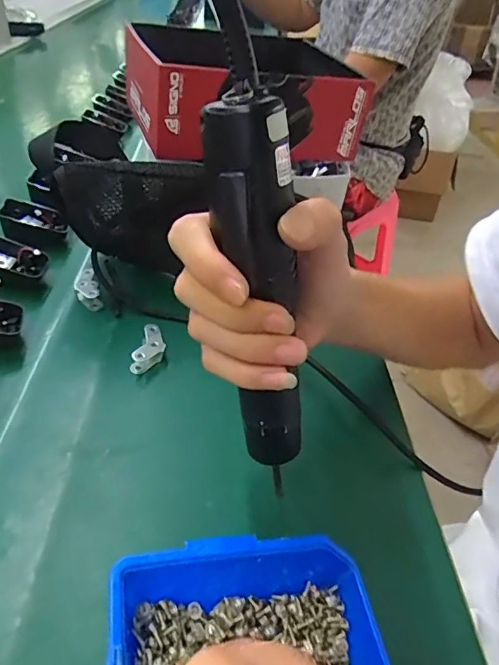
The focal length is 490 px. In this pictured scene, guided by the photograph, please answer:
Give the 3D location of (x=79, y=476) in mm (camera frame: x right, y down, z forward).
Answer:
(-110, 94, 318)

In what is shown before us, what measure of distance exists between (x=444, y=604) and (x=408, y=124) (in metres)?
1.16

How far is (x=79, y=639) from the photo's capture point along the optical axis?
0.830ft

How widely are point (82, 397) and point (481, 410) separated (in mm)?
1189

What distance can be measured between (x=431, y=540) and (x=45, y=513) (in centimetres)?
25.0

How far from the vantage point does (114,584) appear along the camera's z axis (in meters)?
0.21

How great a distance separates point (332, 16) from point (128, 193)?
3.061 ft

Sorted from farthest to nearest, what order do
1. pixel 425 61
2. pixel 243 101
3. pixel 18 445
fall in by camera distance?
pixel 425 61, pixel 18 445, pixel 243 101

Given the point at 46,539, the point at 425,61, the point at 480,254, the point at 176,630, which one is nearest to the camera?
the point at 176,630

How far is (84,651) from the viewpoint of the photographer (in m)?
0.25

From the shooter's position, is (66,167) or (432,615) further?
(66,167)

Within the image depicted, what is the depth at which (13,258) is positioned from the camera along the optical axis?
47.9 cm

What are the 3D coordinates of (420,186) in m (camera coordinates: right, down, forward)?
(0.783, -0.670, 2.247)

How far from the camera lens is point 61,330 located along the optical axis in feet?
1.39

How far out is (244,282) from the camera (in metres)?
0.21

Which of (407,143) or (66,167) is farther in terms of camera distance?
(407,143)

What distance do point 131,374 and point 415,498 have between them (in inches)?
9.27

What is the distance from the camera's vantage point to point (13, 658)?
0.784 feet

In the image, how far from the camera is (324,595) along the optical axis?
249 mm

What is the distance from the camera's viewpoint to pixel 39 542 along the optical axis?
280 millimetres

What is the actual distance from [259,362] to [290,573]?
0.379 feet

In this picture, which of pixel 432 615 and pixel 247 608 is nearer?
pixel 247 608

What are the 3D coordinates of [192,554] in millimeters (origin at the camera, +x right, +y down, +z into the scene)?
(-26, 103, 227)
